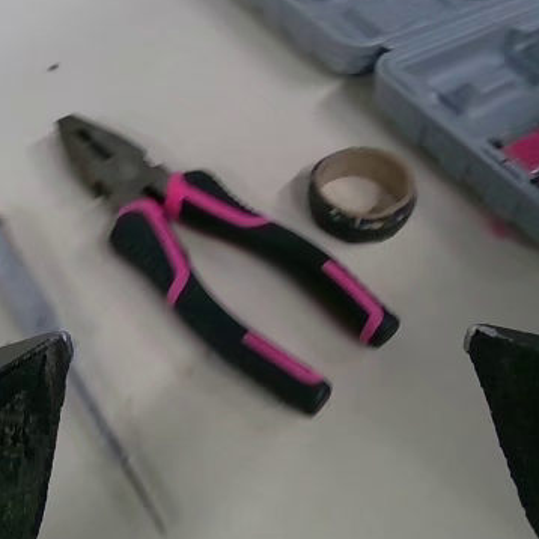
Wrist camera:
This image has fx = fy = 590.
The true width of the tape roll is 1.5 inches.
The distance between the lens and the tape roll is 8.5 inches.
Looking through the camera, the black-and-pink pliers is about 8.6 inches away.
